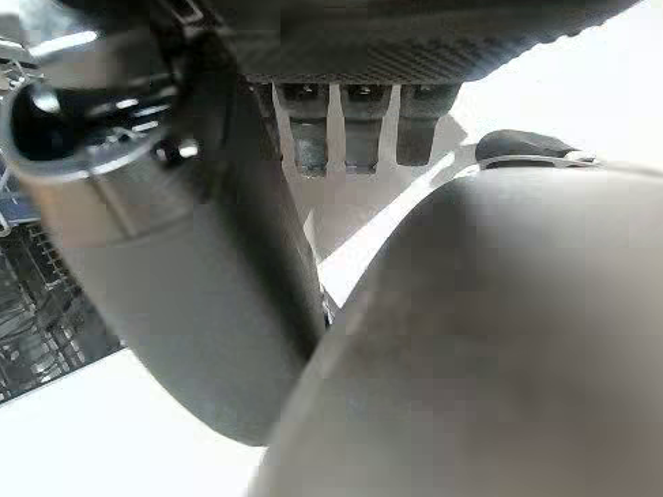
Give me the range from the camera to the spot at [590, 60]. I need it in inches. ~22.3 inches
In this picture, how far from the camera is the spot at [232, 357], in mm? ~73 millimetres
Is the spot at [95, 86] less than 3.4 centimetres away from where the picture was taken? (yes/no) no
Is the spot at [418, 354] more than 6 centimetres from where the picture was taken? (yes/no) yes
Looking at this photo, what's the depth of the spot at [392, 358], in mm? ~75 millimetres
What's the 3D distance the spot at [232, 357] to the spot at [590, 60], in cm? ~67.6 centimetres
